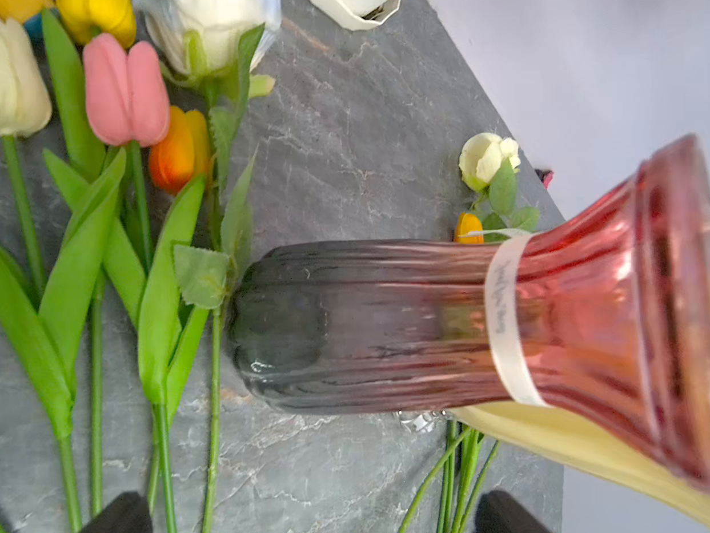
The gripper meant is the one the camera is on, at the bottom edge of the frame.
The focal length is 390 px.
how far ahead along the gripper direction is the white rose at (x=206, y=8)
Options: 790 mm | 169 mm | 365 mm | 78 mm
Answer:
169 mm
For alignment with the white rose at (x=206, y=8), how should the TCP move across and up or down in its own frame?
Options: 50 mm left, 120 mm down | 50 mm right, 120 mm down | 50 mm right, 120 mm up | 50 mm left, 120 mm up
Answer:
50 mm left, 120 mm up
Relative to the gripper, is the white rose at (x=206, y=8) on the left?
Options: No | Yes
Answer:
Yes
